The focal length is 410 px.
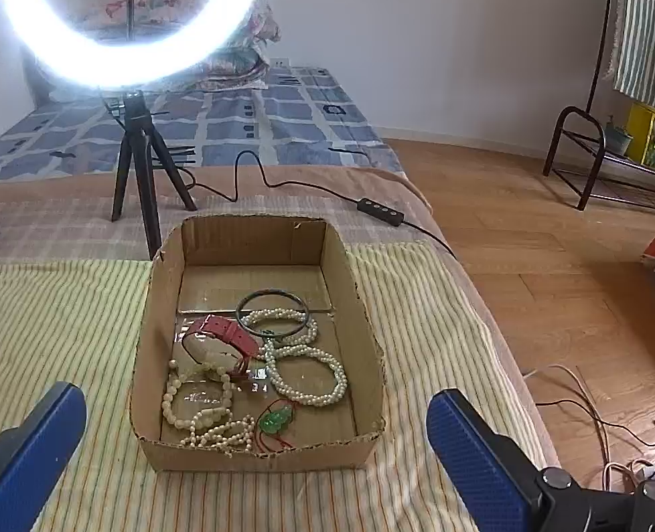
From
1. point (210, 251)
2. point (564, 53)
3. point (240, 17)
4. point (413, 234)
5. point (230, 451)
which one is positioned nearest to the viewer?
point (230, 451)

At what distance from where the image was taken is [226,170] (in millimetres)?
658

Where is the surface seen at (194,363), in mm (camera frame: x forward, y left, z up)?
(343, 115, -86)

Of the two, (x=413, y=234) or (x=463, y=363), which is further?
(x=413, y=234)

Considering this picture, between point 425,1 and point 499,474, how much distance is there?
1844 millimetres

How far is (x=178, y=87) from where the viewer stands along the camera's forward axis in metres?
1.111

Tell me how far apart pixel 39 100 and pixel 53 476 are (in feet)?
4.569

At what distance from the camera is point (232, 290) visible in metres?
0.421

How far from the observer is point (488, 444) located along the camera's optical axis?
3.34 inches

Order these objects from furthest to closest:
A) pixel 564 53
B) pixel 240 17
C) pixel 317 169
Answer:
pixel 564 53, pixel 317 169, pixel 240 17

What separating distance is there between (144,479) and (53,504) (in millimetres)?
77

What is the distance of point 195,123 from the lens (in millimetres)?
900

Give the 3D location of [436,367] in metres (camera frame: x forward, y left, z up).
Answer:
(0.378, -0.106, -0.096)

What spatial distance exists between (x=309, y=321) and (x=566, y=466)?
64.9cm

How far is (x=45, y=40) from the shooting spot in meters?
0.297

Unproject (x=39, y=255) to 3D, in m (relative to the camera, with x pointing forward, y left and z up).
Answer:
(0.435, 0.366, 0.014)

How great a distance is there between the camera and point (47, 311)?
1.194 ft

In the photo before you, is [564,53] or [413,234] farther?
[564,53]

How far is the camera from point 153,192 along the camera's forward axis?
444mm

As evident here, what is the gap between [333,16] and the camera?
147.0cm

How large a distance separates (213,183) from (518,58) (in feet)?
5.653

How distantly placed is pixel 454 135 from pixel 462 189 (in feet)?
1.640

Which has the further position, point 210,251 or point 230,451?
point 210,251
